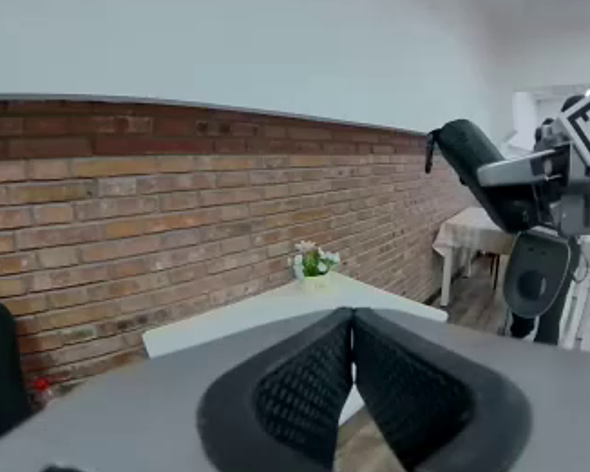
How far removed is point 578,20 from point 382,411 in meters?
4.17

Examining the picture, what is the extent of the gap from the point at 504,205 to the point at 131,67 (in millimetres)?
804

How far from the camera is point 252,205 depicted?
3.315 feet

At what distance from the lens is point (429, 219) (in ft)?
6.41

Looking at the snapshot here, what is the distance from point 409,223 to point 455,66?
1334mm

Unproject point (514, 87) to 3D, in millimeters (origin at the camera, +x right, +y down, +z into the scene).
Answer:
(2661, -1726, 2326)

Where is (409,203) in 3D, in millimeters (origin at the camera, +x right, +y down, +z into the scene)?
(764, -202, 1711)

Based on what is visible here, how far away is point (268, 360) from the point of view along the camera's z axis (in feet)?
0.26

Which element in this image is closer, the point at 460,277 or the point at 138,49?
the point at 138,49

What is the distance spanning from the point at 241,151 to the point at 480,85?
2574 millimetres

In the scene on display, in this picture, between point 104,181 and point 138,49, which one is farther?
point 104,181

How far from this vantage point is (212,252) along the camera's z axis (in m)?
0.95

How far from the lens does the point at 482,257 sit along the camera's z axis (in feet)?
9.50

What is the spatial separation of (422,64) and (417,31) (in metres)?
0.21

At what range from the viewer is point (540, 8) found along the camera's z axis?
166.8 cm

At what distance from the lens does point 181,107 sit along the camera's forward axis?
0.78 metres

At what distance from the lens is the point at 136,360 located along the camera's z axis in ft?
2.79

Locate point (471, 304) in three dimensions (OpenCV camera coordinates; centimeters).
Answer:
(152.1, 67.4, 213.6)

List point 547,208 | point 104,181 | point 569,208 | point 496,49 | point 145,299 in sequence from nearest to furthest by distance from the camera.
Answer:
point 569,208 → point 547,208 → point 104,181 → point 145,299 → point 496,49

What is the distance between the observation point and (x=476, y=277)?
257.3 centimetres

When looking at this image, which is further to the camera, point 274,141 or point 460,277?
point 460,277

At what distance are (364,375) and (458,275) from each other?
300.3 centimetres

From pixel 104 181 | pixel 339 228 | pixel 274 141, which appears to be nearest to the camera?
pixel 104 181
